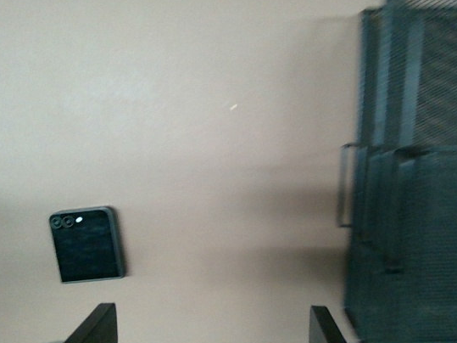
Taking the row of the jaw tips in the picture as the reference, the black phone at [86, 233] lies above it.
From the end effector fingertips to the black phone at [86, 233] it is 26.3 cm.
